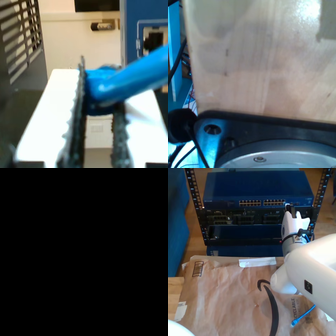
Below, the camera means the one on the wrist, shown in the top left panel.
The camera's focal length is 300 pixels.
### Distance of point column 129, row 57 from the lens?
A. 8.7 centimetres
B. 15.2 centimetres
B

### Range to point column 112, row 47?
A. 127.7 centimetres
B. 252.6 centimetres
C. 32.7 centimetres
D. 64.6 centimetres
B

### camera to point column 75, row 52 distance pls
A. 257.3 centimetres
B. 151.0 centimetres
A

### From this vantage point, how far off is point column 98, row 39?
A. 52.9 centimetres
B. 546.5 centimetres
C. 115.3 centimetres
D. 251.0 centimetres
D

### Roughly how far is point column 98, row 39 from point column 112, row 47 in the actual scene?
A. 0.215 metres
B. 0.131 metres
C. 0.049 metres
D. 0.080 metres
B

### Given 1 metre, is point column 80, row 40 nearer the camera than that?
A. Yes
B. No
B

